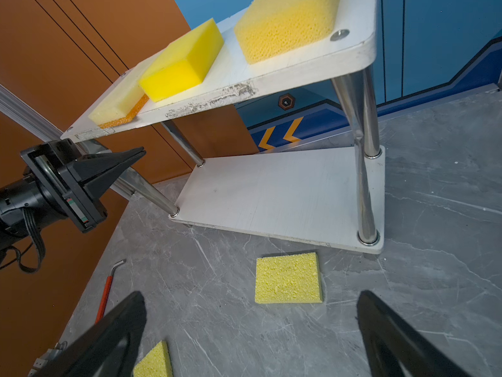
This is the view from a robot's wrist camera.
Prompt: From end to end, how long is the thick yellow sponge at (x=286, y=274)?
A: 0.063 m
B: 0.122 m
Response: B: 0.122 m

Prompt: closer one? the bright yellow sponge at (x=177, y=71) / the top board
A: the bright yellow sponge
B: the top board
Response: B: the top board

